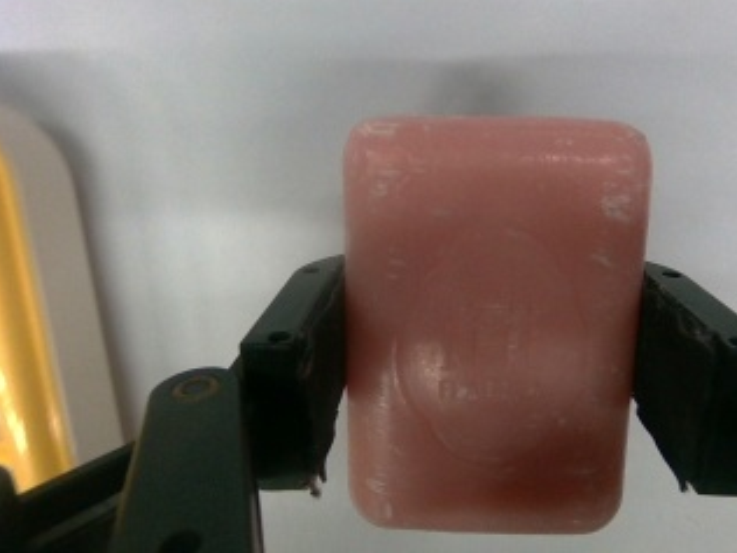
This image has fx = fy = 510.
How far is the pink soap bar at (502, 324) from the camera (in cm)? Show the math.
True span ≈ 4.7 cm
Edge pixels: (348, 324), (635, 324)
Apparent span = 635 − 348 = 287 px
Depth = focal length × true span ÷ apparent span = 510 × 4.7 ÷ 287 = 8.4 cm
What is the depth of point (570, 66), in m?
0.132
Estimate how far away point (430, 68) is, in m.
0.131
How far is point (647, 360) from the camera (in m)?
0.083
